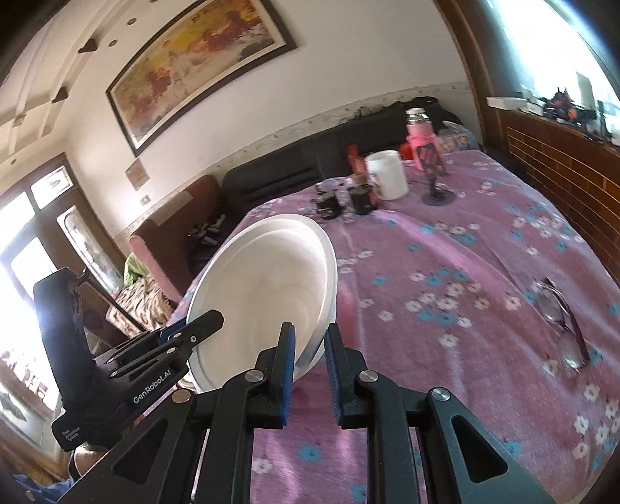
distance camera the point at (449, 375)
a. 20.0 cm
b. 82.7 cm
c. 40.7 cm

a

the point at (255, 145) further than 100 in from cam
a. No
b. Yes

a

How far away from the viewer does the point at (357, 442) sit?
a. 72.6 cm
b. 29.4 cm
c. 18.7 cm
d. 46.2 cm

c

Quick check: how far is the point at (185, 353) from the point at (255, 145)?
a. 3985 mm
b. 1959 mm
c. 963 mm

b

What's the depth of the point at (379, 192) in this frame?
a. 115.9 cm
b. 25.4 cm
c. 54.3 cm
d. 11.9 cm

c

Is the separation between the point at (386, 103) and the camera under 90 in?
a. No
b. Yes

b

